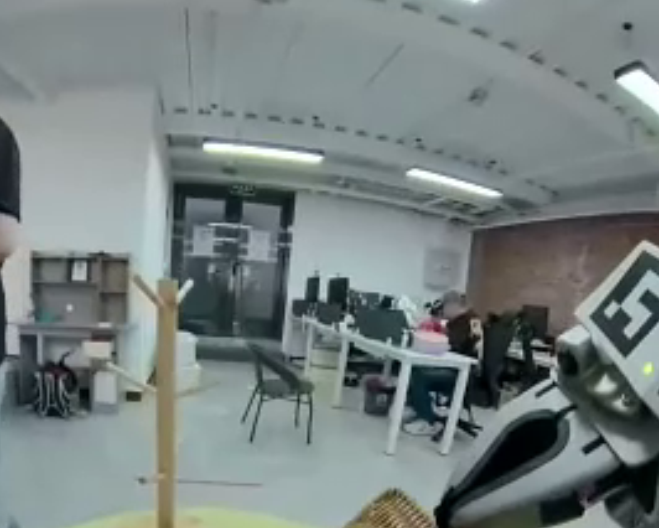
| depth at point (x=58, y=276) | 2.62 m |
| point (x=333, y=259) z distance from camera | 5.59 m |
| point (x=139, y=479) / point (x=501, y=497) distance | 2.01 m |
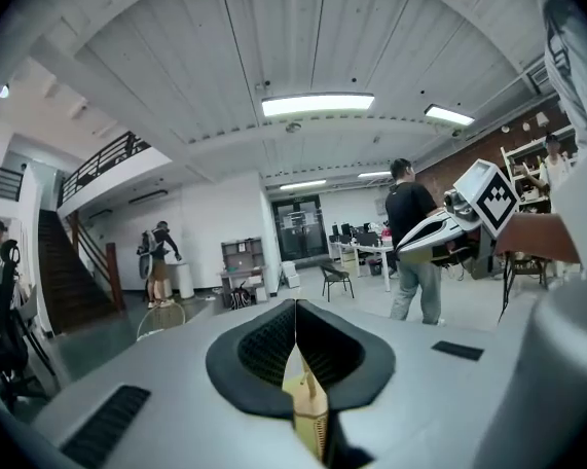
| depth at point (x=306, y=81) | 1.28 m |
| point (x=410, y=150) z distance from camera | 3.20 m |
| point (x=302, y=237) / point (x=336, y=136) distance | 3.12 m |
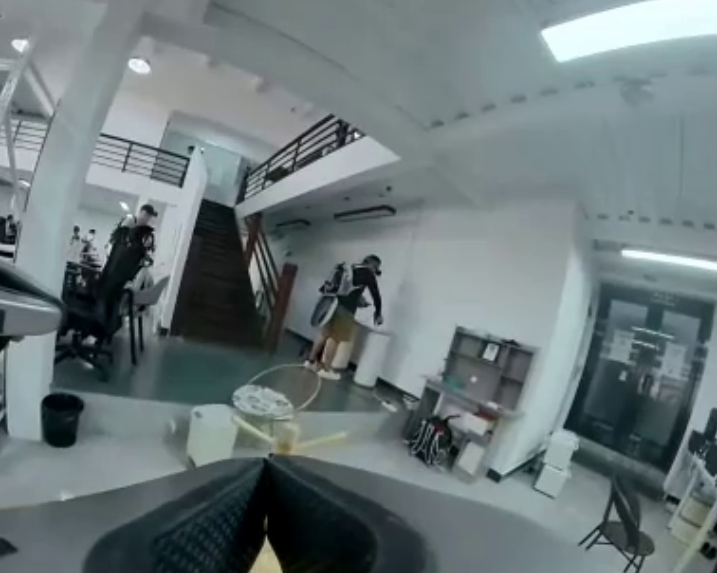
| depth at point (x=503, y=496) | 2.18 m |
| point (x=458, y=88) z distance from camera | 1.90 m |
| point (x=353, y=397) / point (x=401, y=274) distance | 1.80 m |
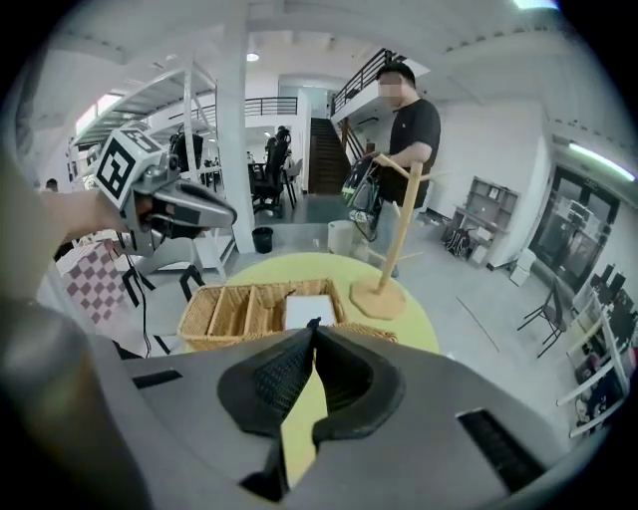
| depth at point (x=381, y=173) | 0.90 m |
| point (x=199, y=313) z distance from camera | 0.26 m |
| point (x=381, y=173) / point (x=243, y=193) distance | 1.31 m |
